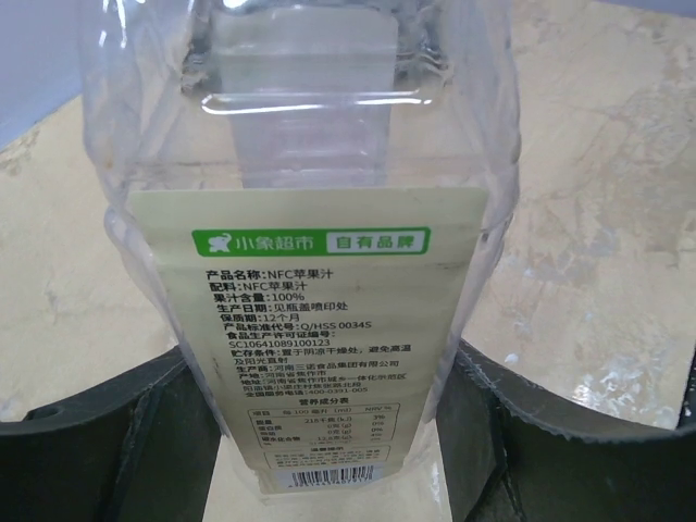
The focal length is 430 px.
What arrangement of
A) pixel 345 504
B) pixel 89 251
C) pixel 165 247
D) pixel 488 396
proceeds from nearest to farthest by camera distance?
pixel 165 247 → pixel 488 396 → pixel 345 504 → pixel 89 251

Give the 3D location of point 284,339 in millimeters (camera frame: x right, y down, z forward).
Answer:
(-13, 14, 80)

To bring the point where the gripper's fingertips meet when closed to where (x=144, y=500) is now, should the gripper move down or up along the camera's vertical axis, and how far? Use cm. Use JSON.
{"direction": "down", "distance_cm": 2.0}

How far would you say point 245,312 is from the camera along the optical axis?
73 millimetres

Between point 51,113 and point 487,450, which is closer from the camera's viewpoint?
point 487,450

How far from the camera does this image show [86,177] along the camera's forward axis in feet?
1.479

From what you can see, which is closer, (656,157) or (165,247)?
(165,247)

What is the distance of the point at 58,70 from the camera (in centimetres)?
53.9

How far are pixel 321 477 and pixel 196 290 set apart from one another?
10.6 centimetres

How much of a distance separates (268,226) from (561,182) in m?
0.396

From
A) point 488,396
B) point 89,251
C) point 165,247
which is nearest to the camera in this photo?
point 165,247

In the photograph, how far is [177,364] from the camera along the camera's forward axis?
3.95 inches

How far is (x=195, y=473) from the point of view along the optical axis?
4.10 inches

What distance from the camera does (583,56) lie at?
492 millimetres

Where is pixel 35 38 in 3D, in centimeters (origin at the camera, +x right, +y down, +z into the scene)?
(-38.6, -27.3, 50.7)

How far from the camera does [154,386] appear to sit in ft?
0.290

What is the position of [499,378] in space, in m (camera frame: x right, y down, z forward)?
(0.033, 0.026, 0.096)

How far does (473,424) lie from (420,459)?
208mm

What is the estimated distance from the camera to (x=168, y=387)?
0.090 meters

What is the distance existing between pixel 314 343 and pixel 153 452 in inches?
1.50

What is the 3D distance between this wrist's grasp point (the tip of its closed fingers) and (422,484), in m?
0.173

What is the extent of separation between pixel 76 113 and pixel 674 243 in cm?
65.4

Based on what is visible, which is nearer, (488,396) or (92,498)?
(92,498)

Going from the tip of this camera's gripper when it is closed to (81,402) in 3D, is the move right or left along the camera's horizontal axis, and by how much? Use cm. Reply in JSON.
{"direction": "left", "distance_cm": 4.4}

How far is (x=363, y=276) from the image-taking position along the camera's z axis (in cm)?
6.9

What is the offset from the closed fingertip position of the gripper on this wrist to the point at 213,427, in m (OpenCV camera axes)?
(-0.031, 0.021, -0.031)

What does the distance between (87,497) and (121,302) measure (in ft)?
1.111
